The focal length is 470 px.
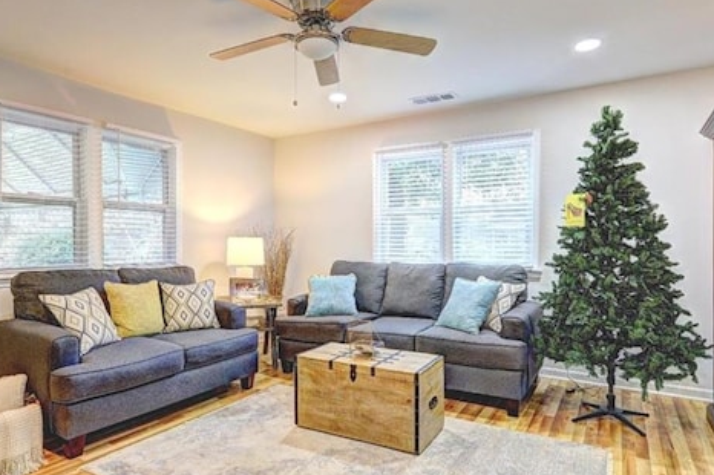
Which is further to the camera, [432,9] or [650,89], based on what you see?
[650,89]

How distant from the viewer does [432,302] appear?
425cm

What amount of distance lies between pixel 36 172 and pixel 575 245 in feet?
13.2

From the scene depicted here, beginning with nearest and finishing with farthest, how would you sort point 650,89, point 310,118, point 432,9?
point 432,9
point 650,89
point 310,118

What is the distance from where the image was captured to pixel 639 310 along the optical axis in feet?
9.95

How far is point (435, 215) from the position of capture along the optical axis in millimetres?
4819

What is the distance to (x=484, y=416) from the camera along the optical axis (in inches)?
129

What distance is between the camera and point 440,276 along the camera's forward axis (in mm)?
4341

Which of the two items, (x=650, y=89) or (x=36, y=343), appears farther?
(x=650, y=89)

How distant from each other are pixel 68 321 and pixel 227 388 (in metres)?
1.36

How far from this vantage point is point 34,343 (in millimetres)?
2693

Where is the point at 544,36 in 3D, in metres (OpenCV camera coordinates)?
(1.19, -1.28, 3.02)

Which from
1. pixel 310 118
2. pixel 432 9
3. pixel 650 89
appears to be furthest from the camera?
pixel 310 118

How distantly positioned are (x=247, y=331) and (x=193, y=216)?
5.30ft

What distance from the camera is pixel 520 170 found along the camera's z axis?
4355mm

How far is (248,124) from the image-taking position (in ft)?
17.0

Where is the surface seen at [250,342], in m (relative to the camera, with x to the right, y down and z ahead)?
(-0.86, 0.85, 3.73)

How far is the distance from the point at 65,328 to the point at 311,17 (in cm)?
238

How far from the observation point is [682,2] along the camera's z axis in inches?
103

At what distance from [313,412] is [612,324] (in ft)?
6.72

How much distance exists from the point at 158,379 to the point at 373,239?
9.09ft

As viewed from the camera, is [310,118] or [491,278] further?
[310,118]

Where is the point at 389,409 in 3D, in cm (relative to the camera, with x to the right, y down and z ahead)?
(19, 100, 269)
